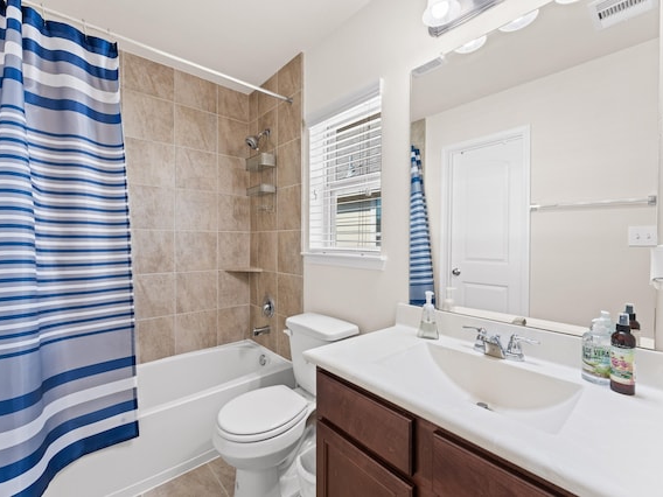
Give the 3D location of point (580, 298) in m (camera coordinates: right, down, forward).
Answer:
(0.74, 0.15, 0.94)

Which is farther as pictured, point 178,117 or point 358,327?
point 178,117

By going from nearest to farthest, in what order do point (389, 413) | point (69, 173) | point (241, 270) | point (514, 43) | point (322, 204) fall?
1. point (389, 413)
2. point (514, 43)
3. point (69, 173)
4. point (322, 204)
5. point (241, 270)

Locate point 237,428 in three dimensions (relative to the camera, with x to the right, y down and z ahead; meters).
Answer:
(-0.40, 0.76, 1.32)

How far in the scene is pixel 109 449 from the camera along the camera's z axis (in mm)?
1519

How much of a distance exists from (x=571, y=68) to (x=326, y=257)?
50.5 inches

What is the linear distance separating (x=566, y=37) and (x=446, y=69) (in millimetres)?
391

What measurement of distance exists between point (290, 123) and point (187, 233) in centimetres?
107

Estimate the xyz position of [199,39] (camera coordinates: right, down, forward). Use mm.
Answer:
(-791, -1252, 1870)

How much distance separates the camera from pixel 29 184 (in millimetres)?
1246

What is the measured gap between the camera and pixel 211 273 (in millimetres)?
2390

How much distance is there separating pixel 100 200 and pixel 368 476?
1.64m

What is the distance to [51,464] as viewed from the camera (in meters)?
1.36

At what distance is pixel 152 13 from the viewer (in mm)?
1656

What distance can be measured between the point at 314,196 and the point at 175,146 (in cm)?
110

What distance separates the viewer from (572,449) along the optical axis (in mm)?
556

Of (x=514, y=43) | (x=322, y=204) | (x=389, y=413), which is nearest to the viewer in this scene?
(x=389, y=413)

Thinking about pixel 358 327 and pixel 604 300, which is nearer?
pixel 604 300

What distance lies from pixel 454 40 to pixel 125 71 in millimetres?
1985

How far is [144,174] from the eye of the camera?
208 centimetres

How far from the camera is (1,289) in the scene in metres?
1.16

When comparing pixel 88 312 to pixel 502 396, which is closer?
pixel 502 396

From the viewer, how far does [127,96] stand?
2005mm
